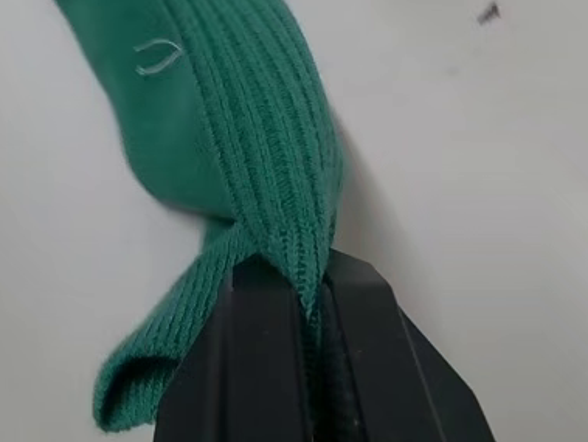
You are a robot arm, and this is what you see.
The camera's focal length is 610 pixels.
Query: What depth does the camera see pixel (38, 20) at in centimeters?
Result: approx. 16.2 cm
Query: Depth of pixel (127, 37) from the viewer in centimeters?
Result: approx. 14.6 cm
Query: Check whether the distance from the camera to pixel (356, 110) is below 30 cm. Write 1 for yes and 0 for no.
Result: 1
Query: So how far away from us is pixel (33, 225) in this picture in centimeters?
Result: approx. 14.4 cm
